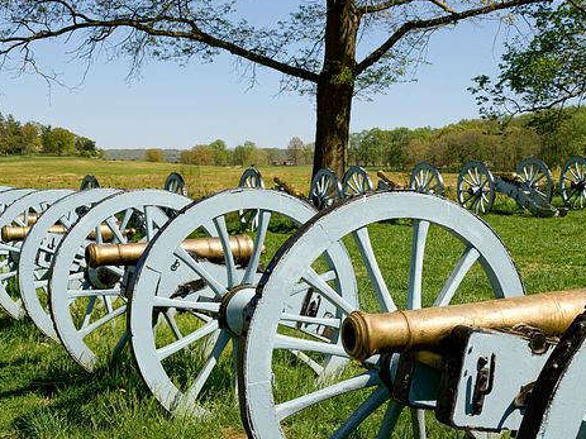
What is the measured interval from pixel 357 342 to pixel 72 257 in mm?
4489

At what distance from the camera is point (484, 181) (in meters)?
21.5

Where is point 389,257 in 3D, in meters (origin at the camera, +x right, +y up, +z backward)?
(1.50, -0.59, -13.28)

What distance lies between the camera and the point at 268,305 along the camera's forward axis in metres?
3.80

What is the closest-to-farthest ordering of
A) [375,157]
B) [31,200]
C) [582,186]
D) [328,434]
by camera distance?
[328,434]
[31,200]
[582,186]
[375,157]

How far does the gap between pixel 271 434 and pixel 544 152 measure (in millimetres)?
59432

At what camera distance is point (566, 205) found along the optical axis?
2065cm

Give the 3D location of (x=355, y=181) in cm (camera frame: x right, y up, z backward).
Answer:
(141, 83, -1947)

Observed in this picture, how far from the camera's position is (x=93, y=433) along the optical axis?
5330 millimetres

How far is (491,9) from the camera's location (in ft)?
56.9

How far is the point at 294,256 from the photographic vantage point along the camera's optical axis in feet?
12.2

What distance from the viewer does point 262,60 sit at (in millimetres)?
19045

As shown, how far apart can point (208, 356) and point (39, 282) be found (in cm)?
330

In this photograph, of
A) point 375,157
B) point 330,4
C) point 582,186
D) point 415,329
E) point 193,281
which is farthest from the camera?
point 375,157

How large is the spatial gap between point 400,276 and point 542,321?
8.33 m

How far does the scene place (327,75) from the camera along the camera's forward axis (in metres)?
18.0

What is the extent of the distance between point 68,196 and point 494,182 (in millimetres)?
13904

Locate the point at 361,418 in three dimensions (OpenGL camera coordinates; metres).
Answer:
(0.31, -0.89, -3.80)

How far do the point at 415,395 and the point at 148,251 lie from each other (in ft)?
8.93

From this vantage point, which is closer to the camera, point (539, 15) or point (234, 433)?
point (234, 433)

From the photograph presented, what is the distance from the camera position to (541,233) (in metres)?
15.3

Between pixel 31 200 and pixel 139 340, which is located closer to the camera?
pixel 139 340
